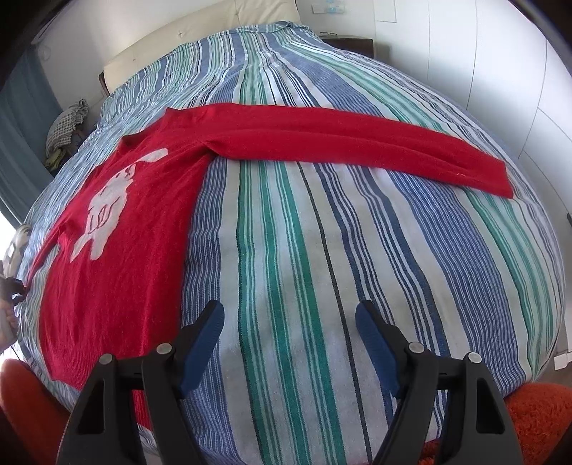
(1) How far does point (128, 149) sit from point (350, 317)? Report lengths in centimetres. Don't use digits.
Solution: Forty-five centimetres.
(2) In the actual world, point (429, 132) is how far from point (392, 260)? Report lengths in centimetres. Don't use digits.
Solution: Sixteen centimetres.
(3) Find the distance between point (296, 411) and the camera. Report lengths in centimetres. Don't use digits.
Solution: Nine centimetres.
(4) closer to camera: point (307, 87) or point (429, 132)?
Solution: Point (429, 132).
